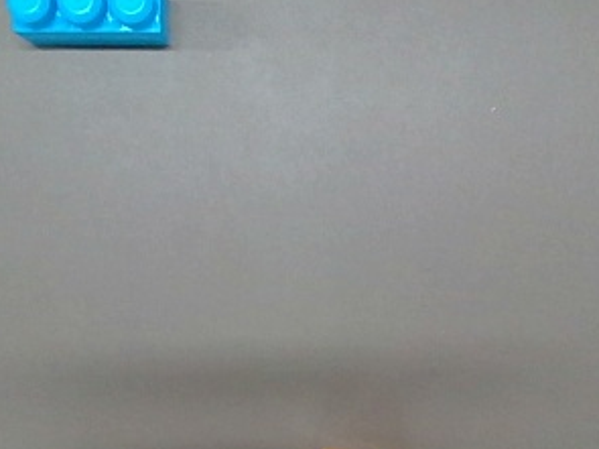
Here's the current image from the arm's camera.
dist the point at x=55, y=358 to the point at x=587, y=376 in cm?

about 37.8cm

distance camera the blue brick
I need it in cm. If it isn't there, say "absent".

about 48.9cm

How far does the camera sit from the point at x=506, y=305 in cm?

about 55.4cm

